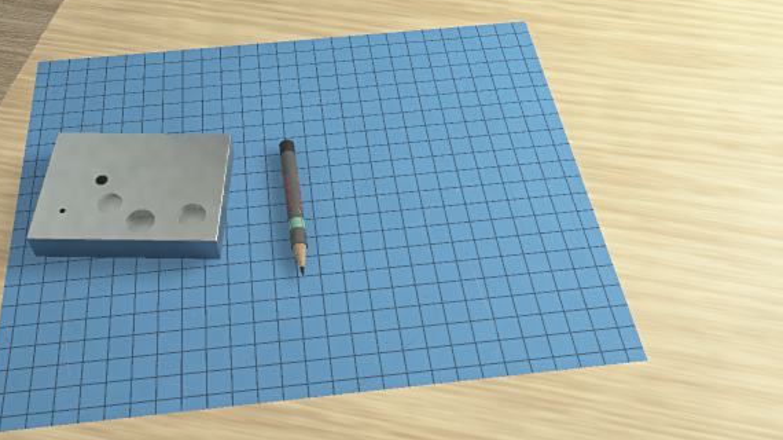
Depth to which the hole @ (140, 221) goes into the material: 0.3 inches
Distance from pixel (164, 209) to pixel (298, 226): 4.1 inches
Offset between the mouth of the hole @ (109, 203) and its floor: 0.2 inches
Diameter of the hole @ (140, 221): 0.9 inches
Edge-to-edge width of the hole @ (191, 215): 0.9 inches
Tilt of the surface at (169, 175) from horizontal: 0°
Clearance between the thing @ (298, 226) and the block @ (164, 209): 1.5 inches
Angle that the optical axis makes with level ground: 55°
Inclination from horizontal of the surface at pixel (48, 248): 90°
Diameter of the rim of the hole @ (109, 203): 0.8 inches
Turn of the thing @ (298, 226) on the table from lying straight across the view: 80°
